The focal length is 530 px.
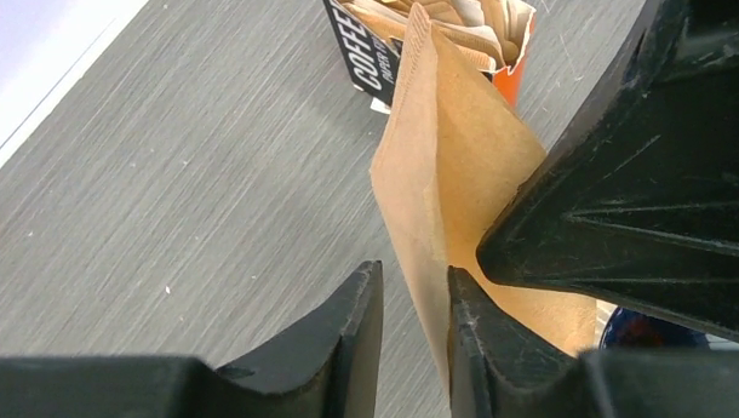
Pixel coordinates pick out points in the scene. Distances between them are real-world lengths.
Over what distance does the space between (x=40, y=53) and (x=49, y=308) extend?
0.761 ft

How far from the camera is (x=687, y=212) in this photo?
96mm

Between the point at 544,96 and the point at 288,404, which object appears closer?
the point at 288,404

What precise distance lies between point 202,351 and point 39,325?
15.2 centimetres

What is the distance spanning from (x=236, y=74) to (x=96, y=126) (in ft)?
0.461

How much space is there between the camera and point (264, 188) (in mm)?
461

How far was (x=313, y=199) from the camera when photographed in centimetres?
45.0

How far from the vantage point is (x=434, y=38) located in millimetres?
122

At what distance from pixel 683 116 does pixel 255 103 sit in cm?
43.5

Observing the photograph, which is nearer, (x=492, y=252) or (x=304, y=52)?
(x=492, y=252)

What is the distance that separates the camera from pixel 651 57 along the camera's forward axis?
0.073 meters

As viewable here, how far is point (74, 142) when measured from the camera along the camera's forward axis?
50.9 cm

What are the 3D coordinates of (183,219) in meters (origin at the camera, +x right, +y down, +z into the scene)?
(-0.159, 0.009, 0.470)

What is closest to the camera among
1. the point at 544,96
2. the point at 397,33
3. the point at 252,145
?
the point at 397,33

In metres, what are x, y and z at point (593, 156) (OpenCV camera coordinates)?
(0.043, -0.010, 0.097)

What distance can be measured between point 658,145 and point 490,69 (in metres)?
0.232

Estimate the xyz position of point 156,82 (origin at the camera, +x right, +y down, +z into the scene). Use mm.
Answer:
(-196, -117, 506)

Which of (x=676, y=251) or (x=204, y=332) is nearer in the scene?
(x=676, y=251)

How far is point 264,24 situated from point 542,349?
0.475 m

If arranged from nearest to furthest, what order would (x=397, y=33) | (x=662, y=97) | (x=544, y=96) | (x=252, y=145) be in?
1. (x=662, y=97)
2. (x=397, y=33)
3. (x=544, y=96)
4. (x=252, y=145)

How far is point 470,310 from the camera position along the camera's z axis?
0.104 metres

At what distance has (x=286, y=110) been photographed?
18.67 inches

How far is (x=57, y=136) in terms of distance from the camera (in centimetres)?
51.5
